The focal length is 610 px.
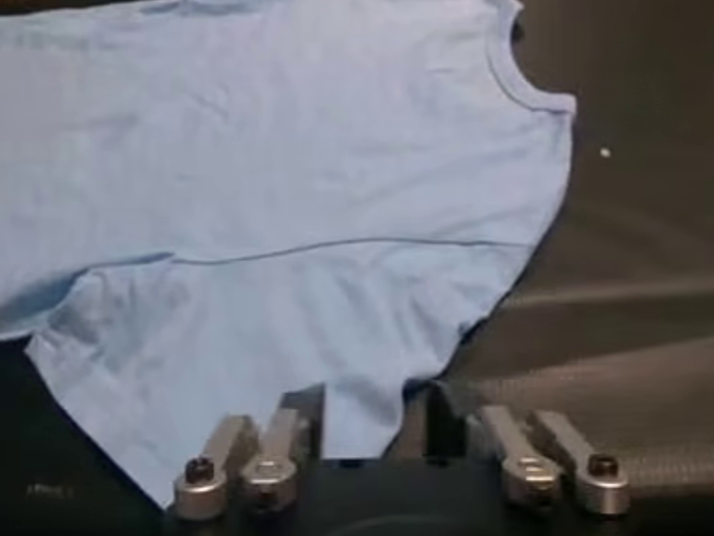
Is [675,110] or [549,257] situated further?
[675,110]

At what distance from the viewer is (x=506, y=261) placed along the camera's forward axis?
288 mm

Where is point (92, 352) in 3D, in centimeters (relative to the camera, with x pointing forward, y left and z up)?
(26.9, 11.7, -3.7)

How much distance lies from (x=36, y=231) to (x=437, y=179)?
22.9 centimetres

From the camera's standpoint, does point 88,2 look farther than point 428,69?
Yes

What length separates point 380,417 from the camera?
236mm

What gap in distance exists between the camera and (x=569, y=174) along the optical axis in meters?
0.335

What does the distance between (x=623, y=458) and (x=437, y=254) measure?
0.397 ft

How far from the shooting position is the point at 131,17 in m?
0.561

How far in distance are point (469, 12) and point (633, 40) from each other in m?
0.127

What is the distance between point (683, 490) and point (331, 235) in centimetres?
18.7

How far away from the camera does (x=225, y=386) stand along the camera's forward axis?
0.254 m

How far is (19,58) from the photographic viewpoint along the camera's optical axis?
1.725ft

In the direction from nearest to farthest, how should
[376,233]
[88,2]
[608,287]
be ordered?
1. [608,287]
2. [376,233]
3. [88,2]

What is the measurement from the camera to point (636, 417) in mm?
231

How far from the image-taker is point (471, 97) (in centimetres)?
39.7

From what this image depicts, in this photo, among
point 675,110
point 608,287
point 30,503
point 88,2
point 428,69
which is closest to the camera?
point 30,503

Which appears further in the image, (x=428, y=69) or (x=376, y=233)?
(x=428, y=69)

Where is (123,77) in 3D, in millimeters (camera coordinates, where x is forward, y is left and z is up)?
(476, 184, 150)

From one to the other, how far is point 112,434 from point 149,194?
0.526ft

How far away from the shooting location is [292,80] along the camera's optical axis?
0.439 metres

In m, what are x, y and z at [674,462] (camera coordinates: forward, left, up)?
(0.217, -0.112, -0.069)

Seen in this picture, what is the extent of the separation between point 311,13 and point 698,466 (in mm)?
447
